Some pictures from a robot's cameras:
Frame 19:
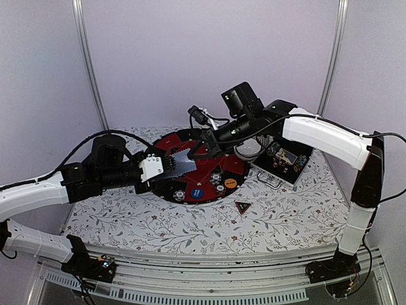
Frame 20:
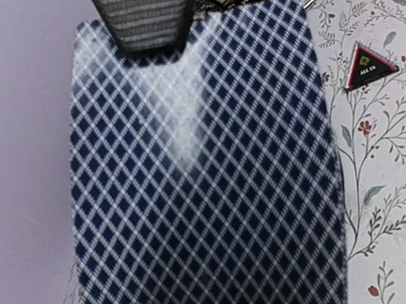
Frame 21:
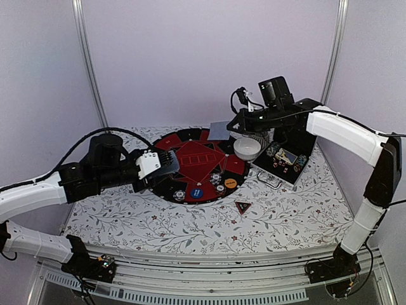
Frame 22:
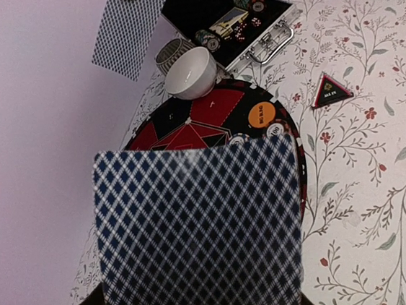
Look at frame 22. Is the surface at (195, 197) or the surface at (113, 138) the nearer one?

That would be the surface at (195, 197).

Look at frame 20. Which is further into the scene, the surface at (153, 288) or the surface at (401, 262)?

The surface at (401, 262) is the more distant one.

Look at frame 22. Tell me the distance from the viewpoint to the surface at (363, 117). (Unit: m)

It's about 0.282 m away.

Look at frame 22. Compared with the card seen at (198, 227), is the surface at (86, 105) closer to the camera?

nope

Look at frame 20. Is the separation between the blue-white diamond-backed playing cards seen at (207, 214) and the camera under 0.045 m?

nope

